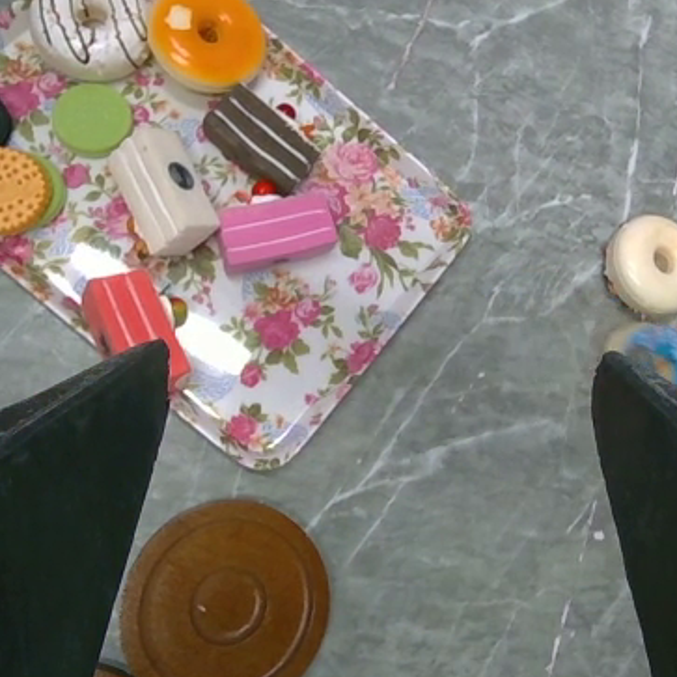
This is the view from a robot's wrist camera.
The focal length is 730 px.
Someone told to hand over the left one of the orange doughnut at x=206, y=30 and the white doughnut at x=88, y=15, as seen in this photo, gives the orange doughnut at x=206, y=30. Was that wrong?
yes
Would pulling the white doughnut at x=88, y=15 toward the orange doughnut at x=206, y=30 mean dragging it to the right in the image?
yes
